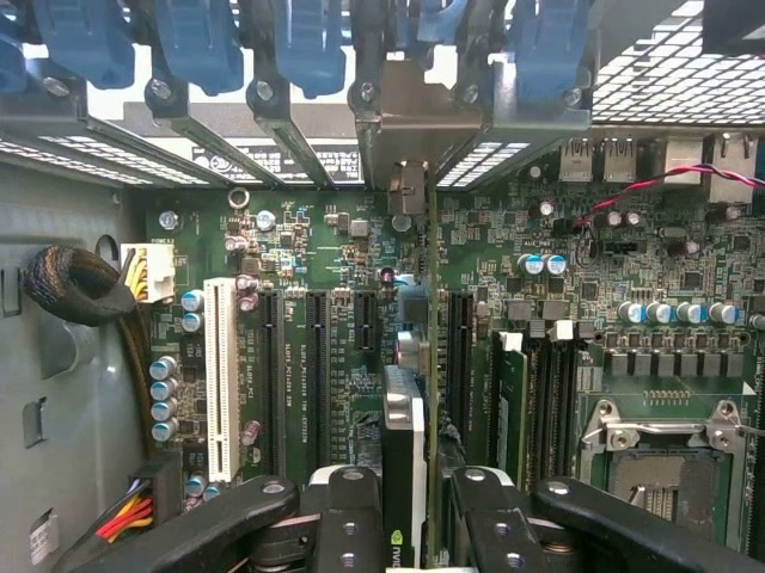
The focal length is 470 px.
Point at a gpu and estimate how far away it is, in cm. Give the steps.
Pixel: (404, 442)
Endpoints: (383, 465), (426, 465)
Size in the image = 426 - 383 = 43 px
True size: about 1.1 cm
Depth = focal length * true size / size in the image = 470 * 1.1 / 43 = 12.0 cm
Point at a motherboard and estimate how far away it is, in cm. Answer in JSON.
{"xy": [323, 240], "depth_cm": 20.4}
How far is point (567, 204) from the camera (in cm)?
20.3
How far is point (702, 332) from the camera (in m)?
0.208
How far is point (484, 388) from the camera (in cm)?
20.9
